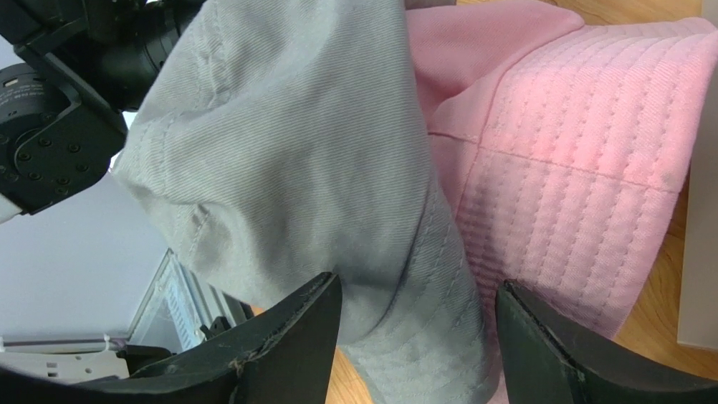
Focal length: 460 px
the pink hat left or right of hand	Right
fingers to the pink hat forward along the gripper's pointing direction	36 mm
